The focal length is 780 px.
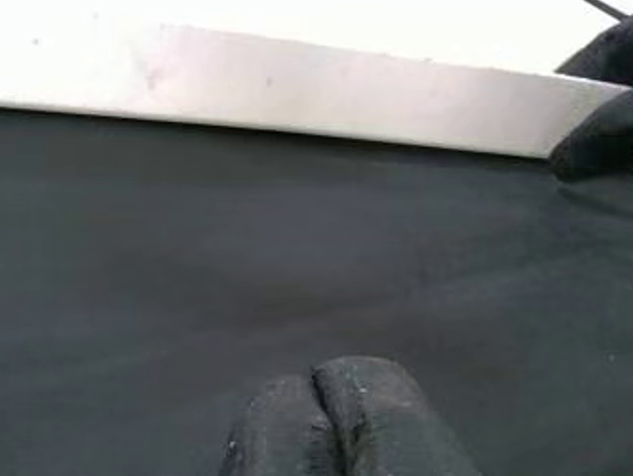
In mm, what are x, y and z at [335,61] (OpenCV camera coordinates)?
(5, -49, 226)

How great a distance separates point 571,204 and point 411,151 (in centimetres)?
5.4

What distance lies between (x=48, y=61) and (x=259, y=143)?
0.064 metres

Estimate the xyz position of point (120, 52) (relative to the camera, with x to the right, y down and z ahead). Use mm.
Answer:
(-50, -47, 201)

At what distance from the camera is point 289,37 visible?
216 millimetres

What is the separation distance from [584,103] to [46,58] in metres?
0.167

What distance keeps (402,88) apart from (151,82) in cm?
7.7

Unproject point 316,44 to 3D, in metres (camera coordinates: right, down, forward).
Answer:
(0.000, -0.053, 0.220)

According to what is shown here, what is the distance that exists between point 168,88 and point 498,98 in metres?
0.106

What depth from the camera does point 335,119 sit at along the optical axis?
0.239 meters

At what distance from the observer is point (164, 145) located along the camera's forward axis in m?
0.214

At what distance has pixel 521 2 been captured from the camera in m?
0.518

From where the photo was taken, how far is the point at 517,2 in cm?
51.6

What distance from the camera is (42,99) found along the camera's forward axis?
0.200 m

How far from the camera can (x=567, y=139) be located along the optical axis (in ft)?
0.858

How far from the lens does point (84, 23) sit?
0.636 ft

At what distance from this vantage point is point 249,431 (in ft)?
0.242
